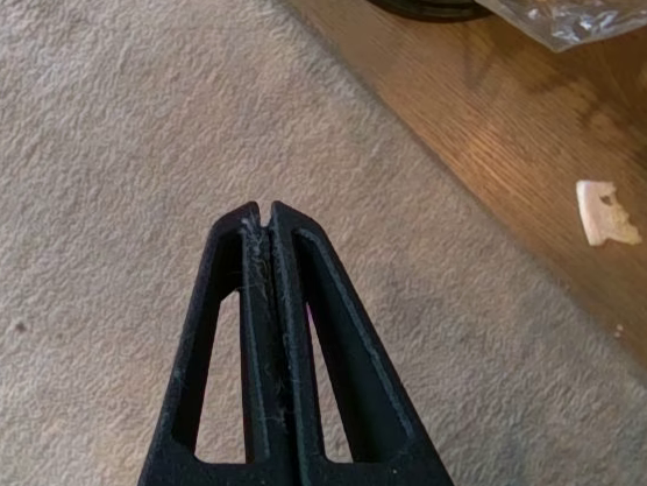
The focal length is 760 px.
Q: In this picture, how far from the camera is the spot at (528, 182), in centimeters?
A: The depth is 66.1 centimeters.
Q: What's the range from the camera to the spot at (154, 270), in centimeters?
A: 60.5 centimeters or so.
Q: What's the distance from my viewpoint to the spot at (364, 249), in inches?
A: I'd say 25.0 inches.
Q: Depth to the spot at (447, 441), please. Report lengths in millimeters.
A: The depth is 649 millimeters.
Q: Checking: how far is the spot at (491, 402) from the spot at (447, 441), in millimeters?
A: ~49 millimeters
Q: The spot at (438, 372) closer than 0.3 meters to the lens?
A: no
